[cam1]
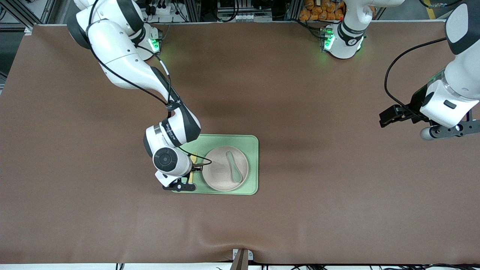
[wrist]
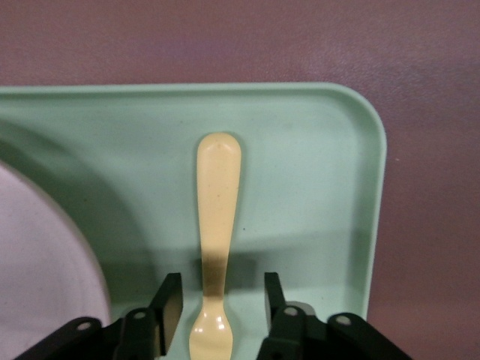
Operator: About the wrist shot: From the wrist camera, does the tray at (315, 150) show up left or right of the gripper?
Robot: right
